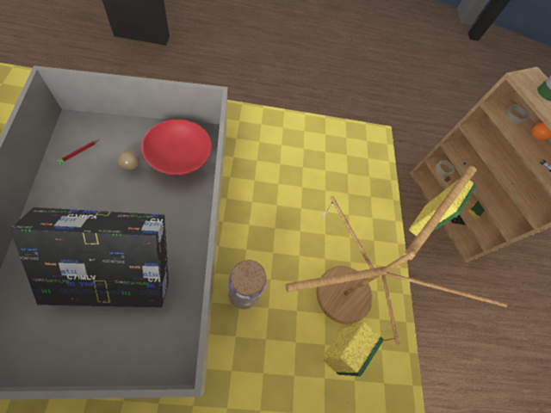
further back: the sponge at (353, 350) or the bowl at (176, 147) = The bowl.
further back: the pencil at (77, 151) or the box at (94, 257) = The pencil.
further back: the spot at pixel (105, 157) or the spot at pixel (219, 79) = The spot at pixel (219, 79).
further back: the spot at pixel (19, 333) or the spot at pixel (301, 282) = The spot at pixel (19, 333).
further back: the spot at pixel (383, 91) or the spot at pixel (169, 109) = The spot at pixel (383, 91).
camera depth of the spot at pixel (10, 257) = 607 millimeters.
the sponge at (353, 350) distance from the bowl at (176, 147) = 577 millimeters.
